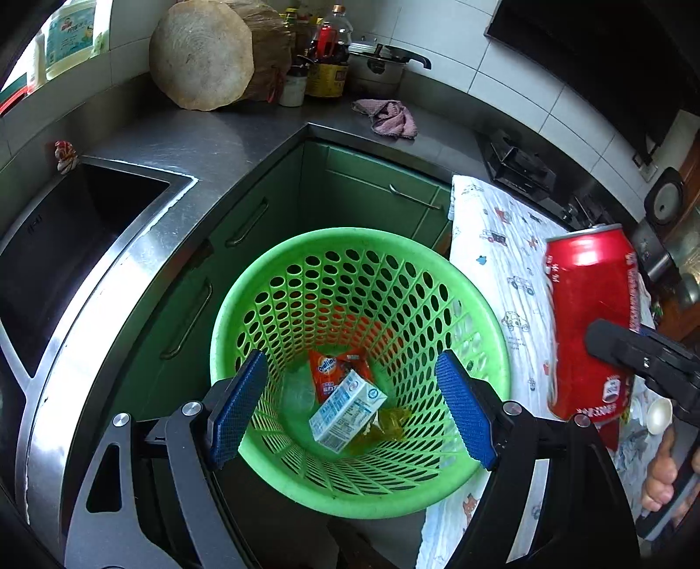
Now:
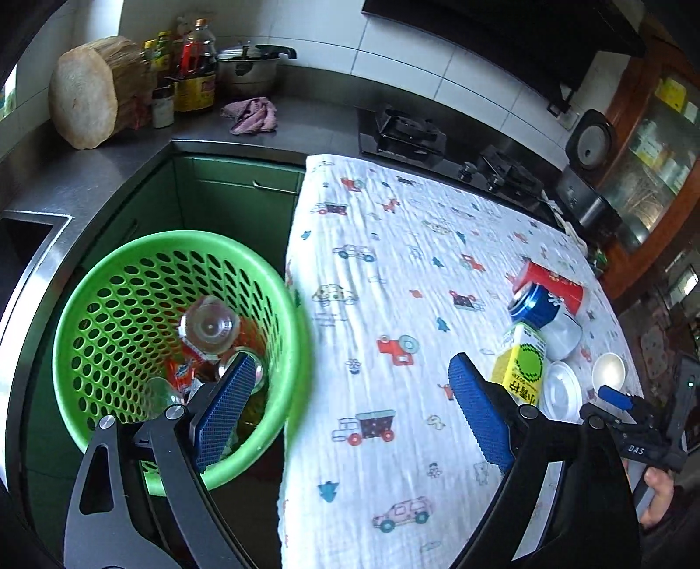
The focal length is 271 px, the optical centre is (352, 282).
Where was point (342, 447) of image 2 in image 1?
hidden
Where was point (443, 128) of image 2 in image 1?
[547, 164]
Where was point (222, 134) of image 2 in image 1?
[360, 129]
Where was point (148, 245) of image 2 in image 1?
[342, 239]
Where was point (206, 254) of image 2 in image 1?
[404, 262]
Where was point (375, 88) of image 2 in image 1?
[488, 112]
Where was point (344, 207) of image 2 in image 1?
[503, 238]
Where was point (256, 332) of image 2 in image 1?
[423, 344]
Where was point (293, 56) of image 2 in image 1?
[428, 66]
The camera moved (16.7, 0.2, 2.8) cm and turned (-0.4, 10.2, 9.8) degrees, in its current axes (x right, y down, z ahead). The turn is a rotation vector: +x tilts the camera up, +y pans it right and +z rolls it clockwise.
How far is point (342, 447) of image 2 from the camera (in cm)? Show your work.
Match in image 1: hidden, so can't triangulate
Depth by eye ≈ 18.9 cm
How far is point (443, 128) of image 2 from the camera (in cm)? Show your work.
Match in image 1: (547, 164)
Lens distortion: too large to triangulate
Depth by eye ≈ 90.3 cm
